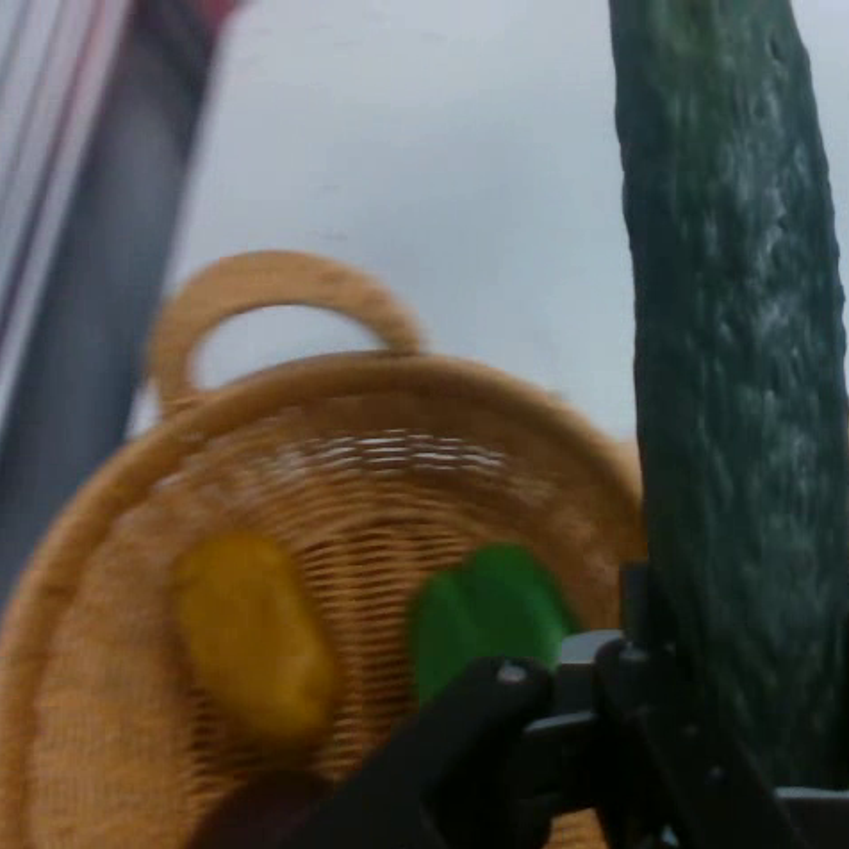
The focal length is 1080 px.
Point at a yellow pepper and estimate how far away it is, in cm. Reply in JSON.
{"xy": [257, 632], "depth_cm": 39.6}
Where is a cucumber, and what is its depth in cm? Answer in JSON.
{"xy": [742, 393], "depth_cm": 14.0}
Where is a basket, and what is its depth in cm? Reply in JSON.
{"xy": [100, 587], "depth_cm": 42.5}
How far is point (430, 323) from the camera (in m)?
0.53
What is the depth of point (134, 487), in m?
0.43
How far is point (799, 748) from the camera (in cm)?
14.3
